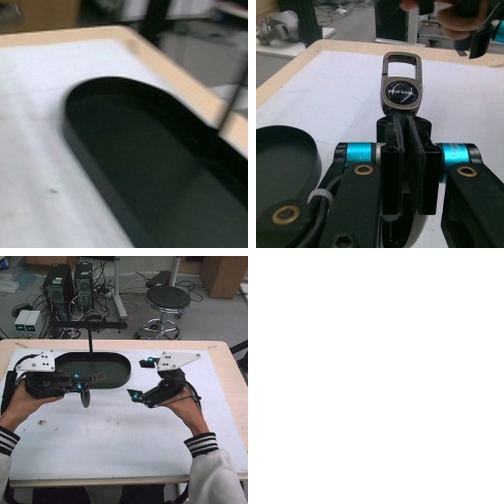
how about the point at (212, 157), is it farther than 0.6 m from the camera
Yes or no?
No.

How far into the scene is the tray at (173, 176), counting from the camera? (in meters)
Looks like 0.395 m.

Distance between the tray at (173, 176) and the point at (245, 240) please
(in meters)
Just about 0.088 m.

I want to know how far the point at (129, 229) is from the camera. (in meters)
Depth: 0.313 m.

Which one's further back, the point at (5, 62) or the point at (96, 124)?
My answer is the point at (5, 62).

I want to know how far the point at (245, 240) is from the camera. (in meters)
It's 0.349 m away.

